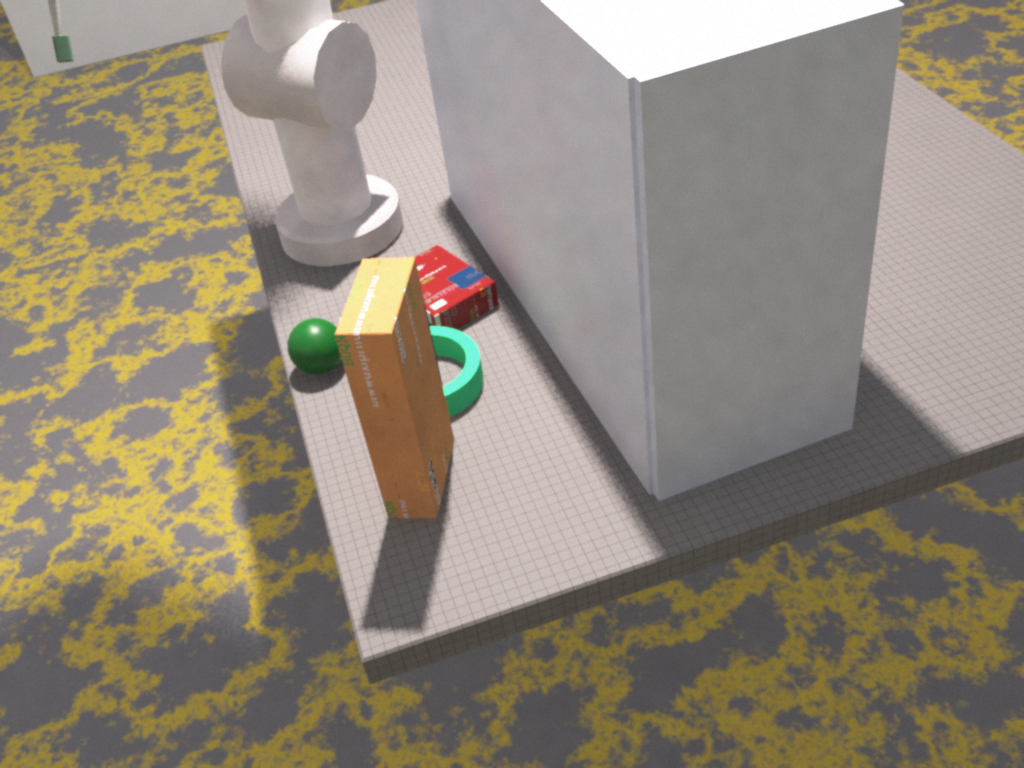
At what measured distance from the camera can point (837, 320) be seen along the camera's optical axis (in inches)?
29.84

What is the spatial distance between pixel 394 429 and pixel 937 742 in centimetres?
96.5

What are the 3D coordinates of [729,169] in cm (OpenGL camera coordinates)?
(12.9, 12.7, -64.4)

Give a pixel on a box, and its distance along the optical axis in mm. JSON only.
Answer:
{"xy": [397, 385], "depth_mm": 732}

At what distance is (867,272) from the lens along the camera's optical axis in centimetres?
74.0

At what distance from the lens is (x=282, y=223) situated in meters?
1.095

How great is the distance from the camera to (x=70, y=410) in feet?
6.795

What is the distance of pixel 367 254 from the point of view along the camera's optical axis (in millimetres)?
1085

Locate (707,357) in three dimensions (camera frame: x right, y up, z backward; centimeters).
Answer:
(13.2, 1.8, -73.3)

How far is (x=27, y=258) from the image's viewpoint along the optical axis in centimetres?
250.3

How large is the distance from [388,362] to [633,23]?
262mm

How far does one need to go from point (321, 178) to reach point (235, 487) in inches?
37.09

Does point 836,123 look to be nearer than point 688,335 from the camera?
Yes

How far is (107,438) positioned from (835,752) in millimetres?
1359

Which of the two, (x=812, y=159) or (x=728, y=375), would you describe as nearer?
(x=812, y=159)

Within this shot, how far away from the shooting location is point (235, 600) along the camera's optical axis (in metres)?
1.677

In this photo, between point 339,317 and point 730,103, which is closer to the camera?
point 730,103

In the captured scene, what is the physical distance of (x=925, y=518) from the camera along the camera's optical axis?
5.370ft
